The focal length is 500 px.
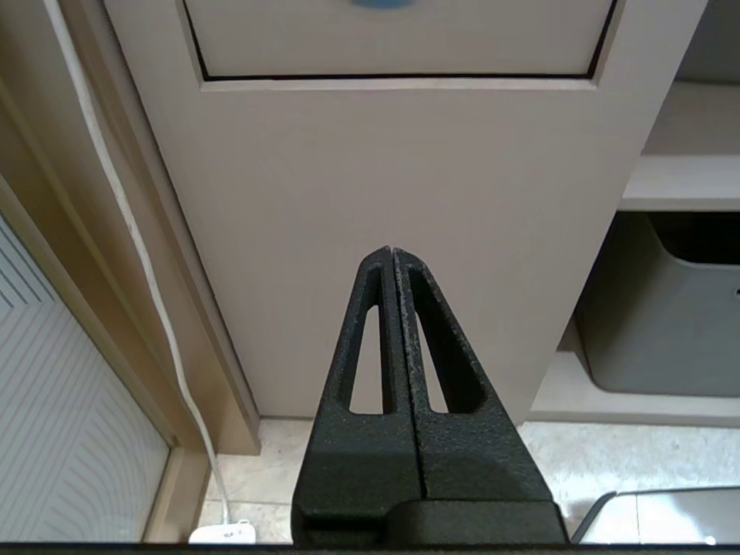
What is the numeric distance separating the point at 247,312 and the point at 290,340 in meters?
0.070

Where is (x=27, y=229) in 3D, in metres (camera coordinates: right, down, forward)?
(-0.301, -0.042, 0.423)

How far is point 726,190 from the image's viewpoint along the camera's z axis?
0.441 m

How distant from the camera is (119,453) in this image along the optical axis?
0.608 metres

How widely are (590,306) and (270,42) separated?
627 mm

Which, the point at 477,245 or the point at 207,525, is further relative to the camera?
the point at 207,525

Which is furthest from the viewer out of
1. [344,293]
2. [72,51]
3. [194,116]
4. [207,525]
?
[207,525]

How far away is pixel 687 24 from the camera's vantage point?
0.337m

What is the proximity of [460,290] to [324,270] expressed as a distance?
15.1cm

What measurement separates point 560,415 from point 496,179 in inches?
17.95

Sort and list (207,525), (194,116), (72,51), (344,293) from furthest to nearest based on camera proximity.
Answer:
(207,525) > (344,293) > (194,116) > (72,51)

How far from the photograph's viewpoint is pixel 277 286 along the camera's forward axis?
58.4 cm

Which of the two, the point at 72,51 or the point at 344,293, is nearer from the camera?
the point at 72,51

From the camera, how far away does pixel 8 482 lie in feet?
1.415

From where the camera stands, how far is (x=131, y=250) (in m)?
0.487

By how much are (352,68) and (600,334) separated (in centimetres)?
57.1

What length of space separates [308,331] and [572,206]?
1.136 feet

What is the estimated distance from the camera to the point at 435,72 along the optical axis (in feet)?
1.271

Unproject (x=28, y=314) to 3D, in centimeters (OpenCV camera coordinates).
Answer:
(-31.2, 3.4, 43.9)

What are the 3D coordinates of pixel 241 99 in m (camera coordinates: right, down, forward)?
(-0.107, -0.147, 0.410)

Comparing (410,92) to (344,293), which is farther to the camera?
(344,293)

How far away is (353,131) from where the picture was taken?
0.421m

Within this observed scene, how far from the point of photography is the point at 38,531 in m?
0.474
